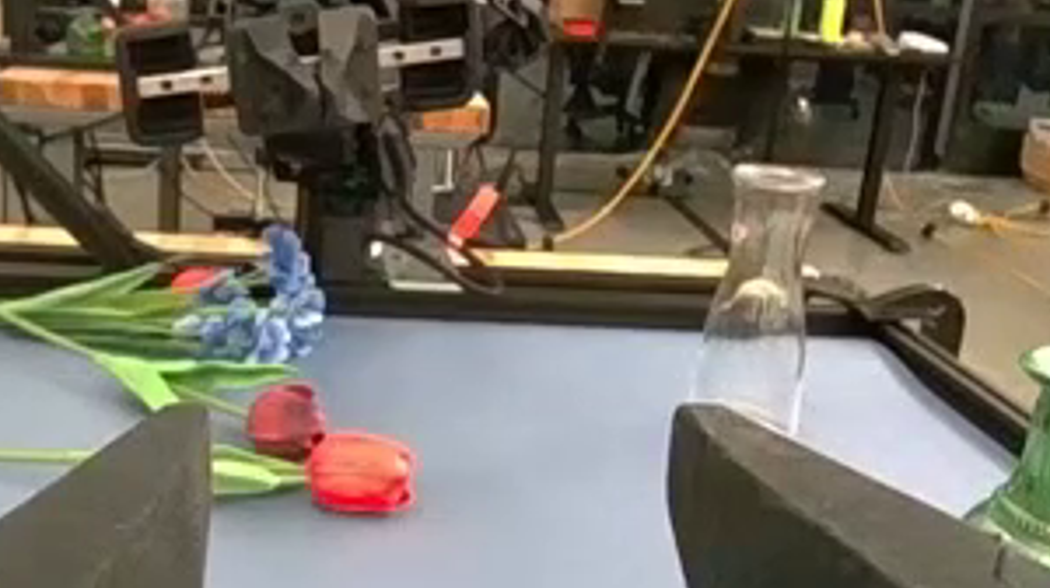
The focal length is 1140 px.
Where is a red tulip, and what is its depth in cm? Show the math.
Position in the image: (355, 467)
Edge pixels: (309, 474), (411, 474)
Size in pixels = 411 - 309 = 102 px
True size ~ 4.4 cm
Distance from the camera = focal length * true size / size in pixels = 1140 * 4.4 / 102 = 49.2 cm
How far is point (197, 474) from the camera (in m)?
0.092
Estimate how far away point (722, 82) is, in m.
4.616
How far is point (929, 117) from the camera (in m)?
4.802
